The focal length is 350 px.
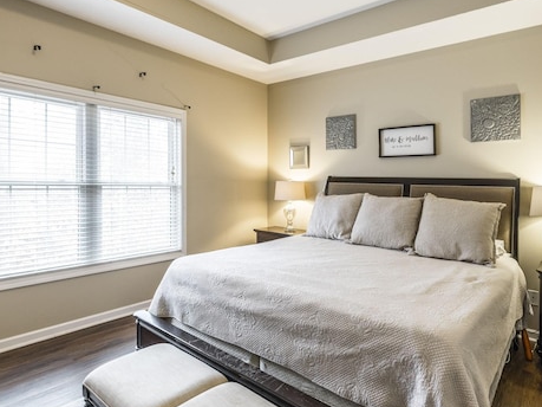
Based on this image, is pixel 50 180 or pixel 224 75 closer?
pixel 50 180

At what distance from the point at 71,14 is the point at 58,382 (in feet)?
9.23

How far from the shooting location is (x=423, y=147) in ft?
11.3

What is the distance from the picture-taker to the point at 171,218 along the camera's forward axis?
157 inches

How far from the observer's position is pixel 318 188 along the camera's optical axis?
173 inches

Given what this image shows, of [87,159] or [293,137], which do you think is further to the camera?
[293,137]

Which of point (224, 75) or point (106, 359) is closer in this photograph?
point (106, 359)

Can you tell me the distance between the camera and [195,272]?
7.58 ft

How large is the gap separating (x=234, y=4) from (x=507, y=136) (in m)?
2.71

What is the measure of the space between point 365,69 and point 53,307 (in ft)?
12.4

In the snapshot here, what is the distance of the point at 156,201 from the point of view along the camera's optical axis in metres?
3.84

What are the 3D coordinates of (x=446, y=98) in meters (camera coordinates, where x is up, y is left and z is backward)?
(1.01, -1.71, -3.27)

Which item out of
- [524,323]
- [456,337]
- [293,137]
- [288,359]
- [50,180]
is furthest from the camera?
[293,137]

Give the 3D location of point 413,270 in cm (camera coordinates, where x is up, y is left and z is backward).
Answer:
(-43, -93, -223)

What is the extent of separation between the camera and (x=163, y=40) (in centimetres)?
353

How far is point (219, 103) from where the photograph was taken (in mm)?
4306

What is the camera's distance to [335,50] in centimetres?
352

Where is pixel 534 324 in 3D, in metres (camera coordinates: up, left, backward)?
(-1.04, -2.26, -2.84)

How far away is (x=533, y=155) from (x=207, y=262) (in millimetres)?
2783

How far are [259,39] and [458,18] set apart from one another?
2.06 meters

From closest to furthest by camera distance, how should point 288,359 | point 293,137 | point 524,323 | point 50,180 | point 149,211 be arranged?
1. point 288,359
2. point 524,323
3. point 50,180
4. point 149,211
5. point 293,137

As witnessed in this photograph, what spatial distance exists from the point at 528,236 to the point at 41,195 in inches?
161

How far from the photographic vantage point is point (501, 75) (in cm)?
294
